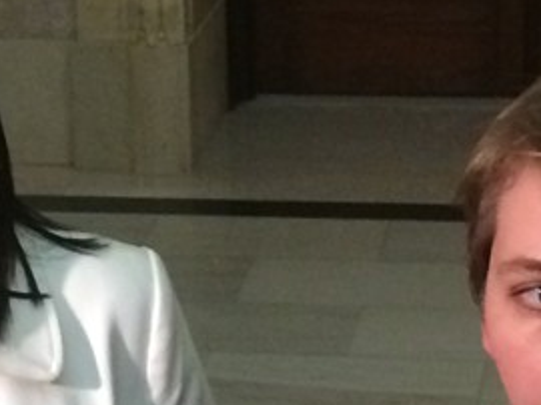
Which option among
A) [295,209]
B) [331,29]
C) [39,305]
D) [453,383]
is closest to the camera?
[39,305]

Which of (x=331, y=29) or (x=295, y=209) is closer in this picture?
(x=295, y=209)

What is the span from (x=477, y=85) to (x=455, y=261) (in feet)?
4.99

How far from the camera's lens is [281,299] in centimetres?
494

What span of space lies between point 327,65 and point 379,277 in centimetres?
166

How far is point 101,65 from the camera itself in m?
5.85

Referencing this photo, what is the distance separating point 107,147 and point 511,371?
15.1ft

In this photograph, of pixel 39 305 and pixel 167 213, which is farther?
pixel 167 213

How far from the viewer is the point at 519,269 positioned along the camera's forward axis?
1.34m

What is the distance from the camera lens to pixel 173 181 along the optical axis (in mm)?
5815

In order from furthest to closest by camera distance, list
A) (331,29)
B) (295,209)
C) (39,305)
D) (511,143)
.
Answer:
(331,29), (295,209), (39,305), (511,143)

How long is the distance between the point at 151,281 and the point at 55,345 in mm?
110

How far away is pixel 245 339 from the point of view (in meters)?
4.71

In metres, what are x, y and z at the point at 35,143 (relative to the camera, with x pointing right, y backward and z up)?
(-0.65, -5.95, 0.16)

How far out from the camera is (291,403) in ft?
14.3

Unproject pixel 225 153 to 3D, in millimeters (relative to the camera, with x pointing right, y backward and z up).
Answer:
(-127, -6072, 138)

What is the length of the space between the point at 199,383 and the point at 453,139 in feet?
14.0

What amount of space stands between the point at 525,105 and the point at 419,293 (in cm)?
358

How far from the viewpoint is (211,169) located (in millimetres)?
5925

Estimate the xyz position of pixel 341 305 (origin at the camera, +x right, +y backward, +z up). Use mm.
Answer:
(160, -4898, -233)

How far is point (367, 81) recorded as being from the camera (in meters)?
6.61

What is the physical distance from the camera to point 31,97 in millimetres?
5911
